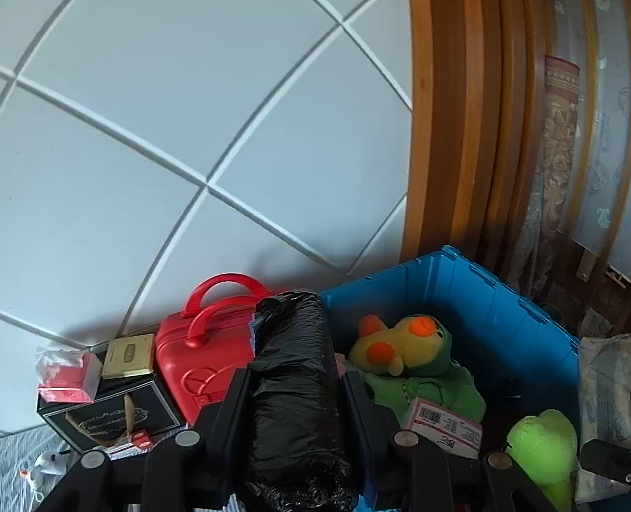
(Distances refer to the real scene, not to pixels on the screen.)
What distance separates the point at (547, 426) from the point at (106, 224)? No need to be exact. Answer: 73 cm
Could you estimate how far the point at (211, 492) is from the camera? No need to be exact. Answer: 6 cm
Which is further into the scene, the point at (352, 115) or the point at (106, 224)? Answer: the point at (352, 115)
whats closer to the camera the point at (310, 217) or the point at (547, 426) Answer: the point at (547, 426)
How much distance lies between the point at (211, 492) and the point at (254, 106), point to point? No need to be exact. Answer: 58 cm
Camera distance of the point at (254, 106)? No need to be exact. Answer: 53 cm
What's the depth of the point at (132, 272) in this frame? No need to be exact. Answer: 54 cm
